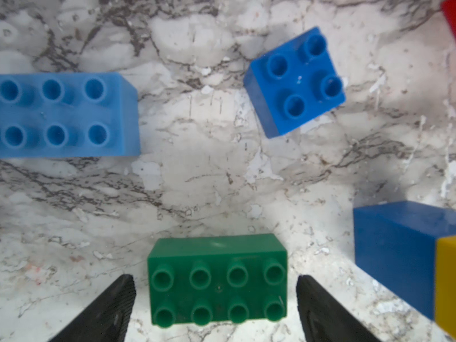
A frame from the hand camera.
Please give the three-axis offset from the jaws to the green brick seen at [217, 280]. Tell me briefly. You'd move 0.2 centimeters to the right, 1.0 centimeters up and 0.6 centimeters back.
